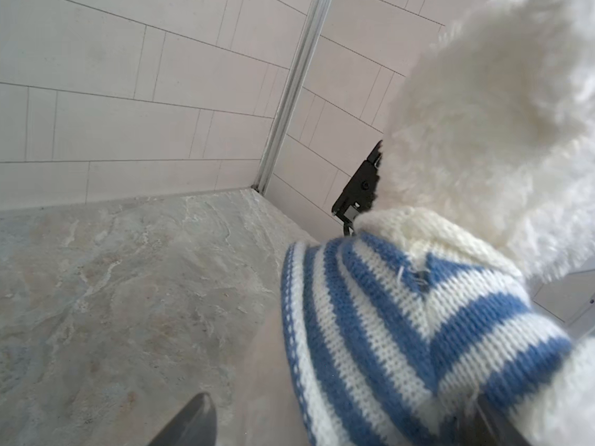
Estimate the distance between the camera and the spot at pixel 344,2. Use a full sentence.
Measured from the camera, the spot at pixel 344,2 is 85.1 cm away.
camera to the spot at pixel 514,348 distance pls
Use a full sentence.
The spot at pixel 514,348 has a depth from the camera of 8.6 cm.
Estimate the camera's range to the spot at pixel 77,442. Use a full sentence.
As far as I can tell, the spot at pixel 77,442 is 40.1 cm from the camera.
